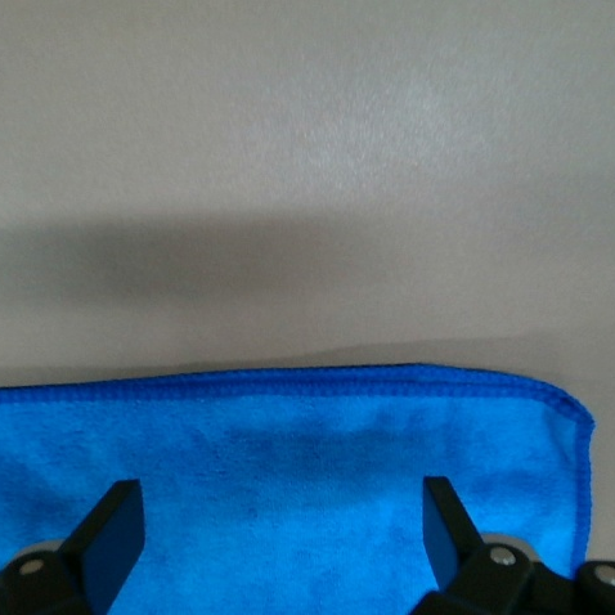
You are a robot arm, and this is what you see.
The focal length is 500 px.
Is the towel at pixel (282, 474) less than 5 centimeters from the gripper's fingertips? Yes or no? Yes.
